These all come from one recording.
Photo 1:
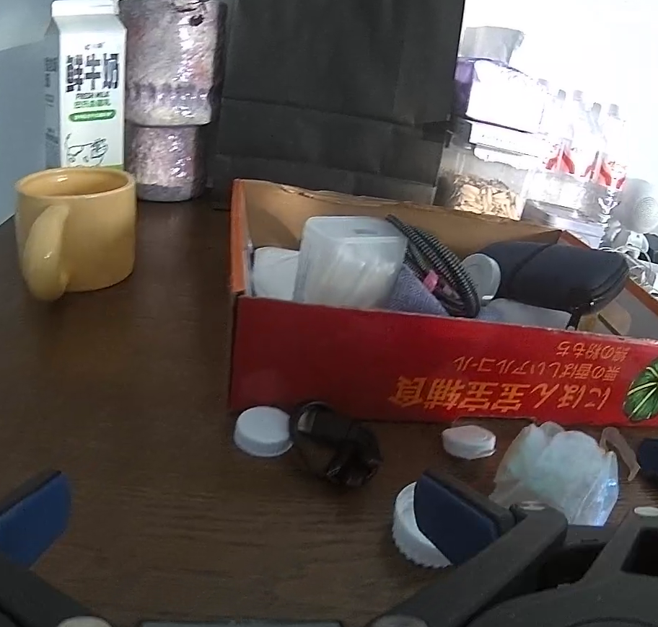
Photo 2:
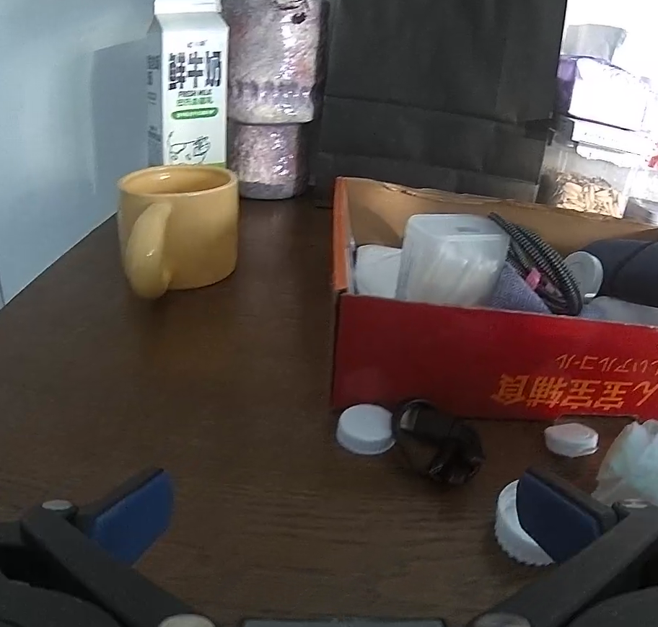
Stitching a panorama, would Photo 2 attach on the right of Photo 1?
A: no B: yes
A
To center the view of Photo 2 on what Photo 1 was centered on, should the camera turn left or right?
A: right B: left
A
